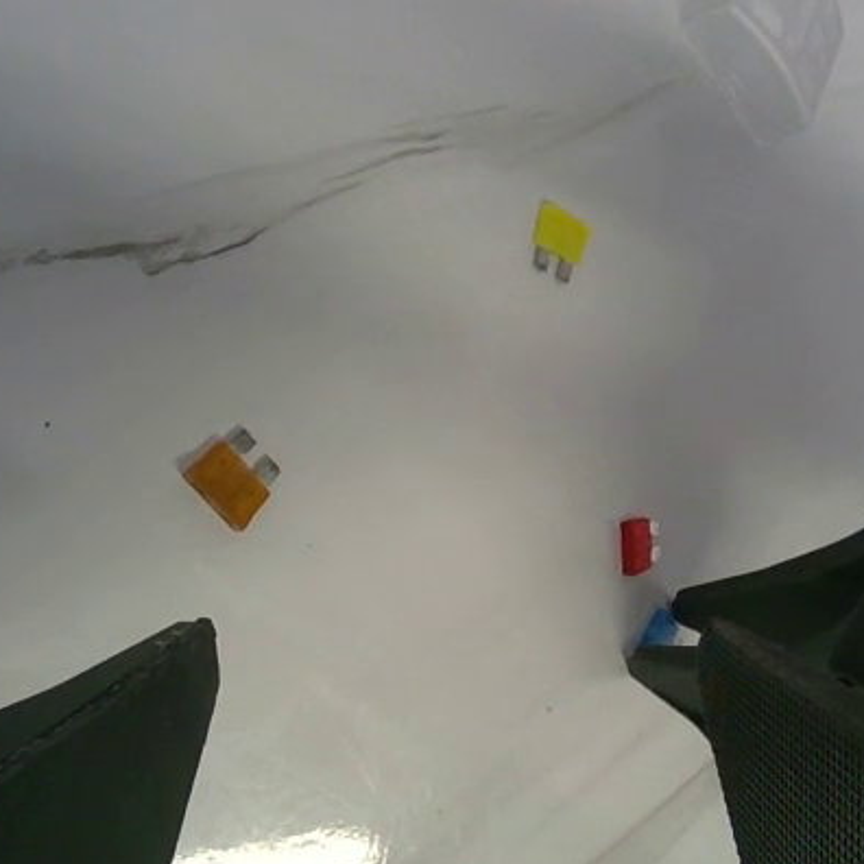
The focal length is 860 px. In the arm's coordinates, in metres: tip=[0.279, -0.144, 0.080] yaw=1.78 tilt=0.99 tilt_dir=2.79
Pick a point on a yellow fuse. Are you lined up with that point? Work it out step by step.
Yellow fuse: pixel (559, 234)
Where the gripper would land if lowered straight down: (236, 579)
Error right in the picture ≈ 0.106 m
Error up in the picture ≈ 0.097 m
Picture right, in the arm's axes = (cos(yaw), sin(yaw)) = (cos(1.78), sin(1.78)) = (-0.208, 0.978)
Picture up, in the arm's axes = (-sin(yaw), cos(yaw)) = (-0.978, -0.208)
Move = error right × picture right + error up × picture up = 0.106 × (-0.208, 0.978) + 0.097 × (-0.978, -0.208) = (-0.117, 0.083) m
New position = tip + move = (0.279, -0.144) + (-0.117, 0.083) = (0.162, -0.061) m
Distance to move = √((-0.117)² + 0.083²) = 0.143 m
Lined up (within 0.02 m)? 0.143 ≥ 0.02, so no
